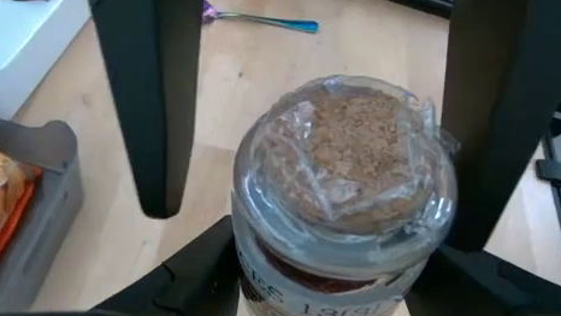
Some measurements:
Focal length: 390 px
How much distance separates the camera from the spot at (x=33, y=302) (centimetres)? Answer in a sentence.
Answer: The z-distance from the camera to the spot at (x=33, y=302) is 27.6 cm.
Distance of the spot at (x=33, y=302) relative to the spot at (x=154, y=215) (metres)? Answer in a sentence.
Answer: Going straight from the spot at (x=154, y=215) to the spot at (x=33, y=302) covers 0.276 m.
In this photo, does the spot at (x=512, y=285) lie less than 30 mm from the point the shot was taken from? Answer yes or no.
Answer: No
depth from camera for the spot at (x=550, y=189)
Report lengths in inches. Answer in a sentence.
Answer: The spot at (x=550, y=189) lies at roughly 18.0 in from the camera.
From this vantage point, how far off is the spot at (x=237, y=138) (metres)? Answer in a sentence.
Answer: The spot at (x=237, y=138) has a depth from the camera of 0.382 m.
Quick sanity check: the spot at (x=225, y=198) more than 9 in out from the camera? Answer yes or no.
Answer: Yes
